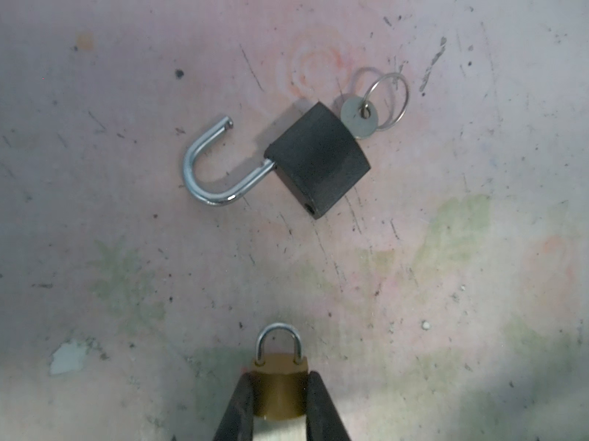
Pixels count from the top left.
The real width of the brass padlock @ [278, 374] is roughly 20mm.
The black padlock @ [318, 158] is at a depth of 92mm.
The overall length of the brass padlock @ [278, 374] works out to 35mm.
